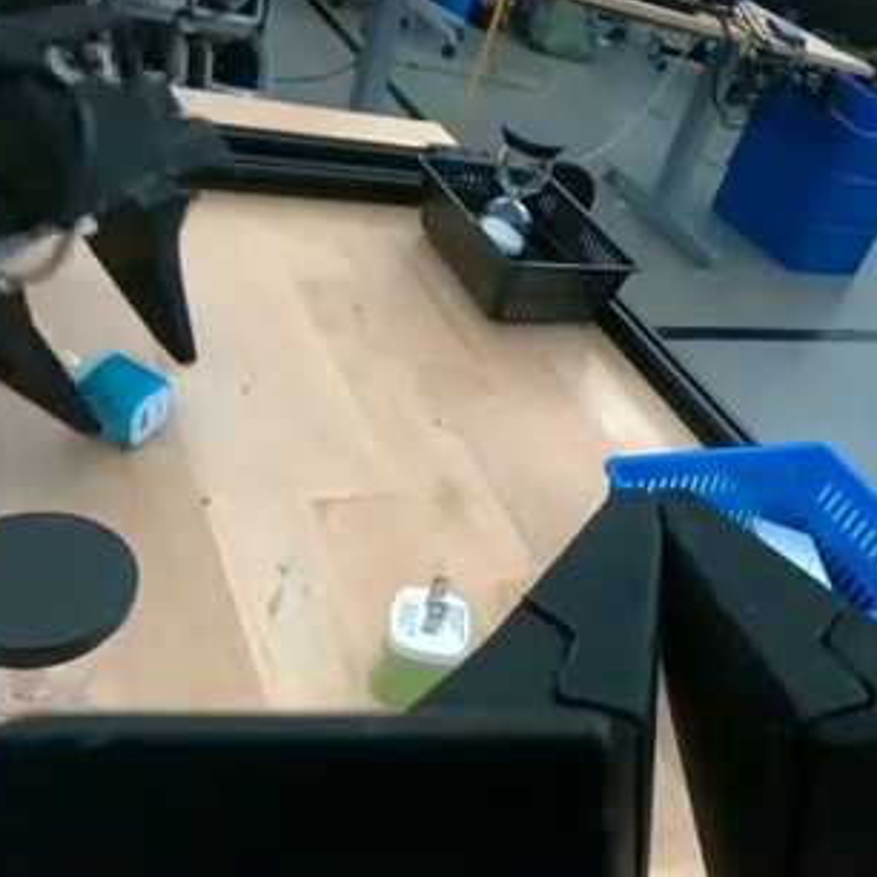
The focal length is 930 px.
Q1. What's the small blue block's width?
A) 1.6 cm
B) 3.1 cm
A1. B

